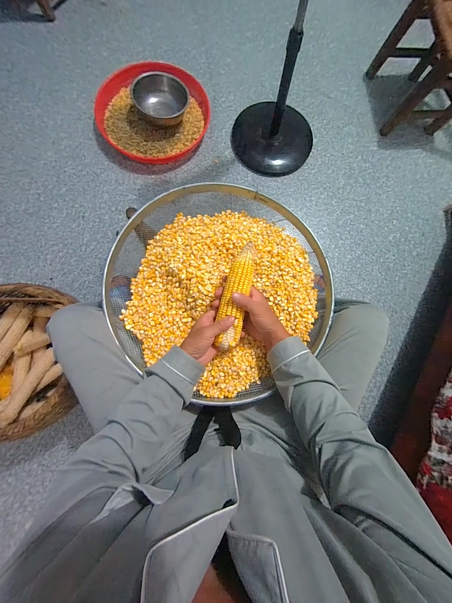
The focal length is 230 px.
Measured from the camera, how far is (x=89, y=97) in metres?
1.019

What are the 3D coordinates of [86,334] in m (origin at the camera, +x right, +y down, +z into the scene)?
(-0.249, 0.059, 0.413)

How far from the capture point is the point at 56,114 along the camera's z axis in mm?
1013

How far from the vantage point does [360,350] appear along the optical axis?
1.455 feet

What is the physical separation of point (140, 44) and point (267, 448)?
1.709 m

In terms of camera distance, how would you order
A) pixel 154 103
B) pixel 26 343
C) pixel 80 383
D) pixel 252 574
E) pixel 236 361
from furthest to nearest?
pixel 154 103 → pixel 26 343 → pixel 236 361 → pixel 80 383 → pixel 252 574

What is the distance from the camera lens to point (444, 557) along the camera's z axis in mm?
209

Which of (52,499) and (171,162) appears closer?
(52,499)

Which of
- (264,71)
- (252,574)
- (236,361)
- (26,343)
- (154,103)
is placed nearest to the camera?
(252,574)

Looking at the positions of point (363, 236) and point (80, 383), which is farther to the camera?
point (363, 236)

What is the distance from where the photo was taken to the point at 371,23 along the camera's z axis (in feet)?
3.785

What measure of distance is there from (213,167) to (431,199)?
0.987m

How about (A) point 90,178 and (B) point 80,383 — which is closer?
(B) point 80,383

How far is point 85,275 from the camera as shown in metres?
0.911

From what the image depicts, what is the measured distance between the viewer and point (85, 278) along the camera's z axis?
910 millimetres

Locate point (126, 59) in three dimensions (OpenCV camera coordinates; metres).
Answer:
(-0.467, -1.139, 1.089)

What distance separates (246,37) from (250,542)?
1.769 meters

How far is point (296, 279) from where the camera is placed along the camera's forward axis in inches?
21.58

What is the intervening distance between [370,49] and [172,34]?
3.146 feet

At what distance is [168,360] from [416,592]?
0.368m

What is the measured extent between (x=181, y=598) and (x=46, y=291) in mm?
660

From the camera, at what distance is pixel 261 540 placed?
0.183 metres

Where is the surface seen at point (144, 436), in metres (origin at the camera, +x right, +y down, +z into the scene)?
(-0.132, 0.218, 0.373)
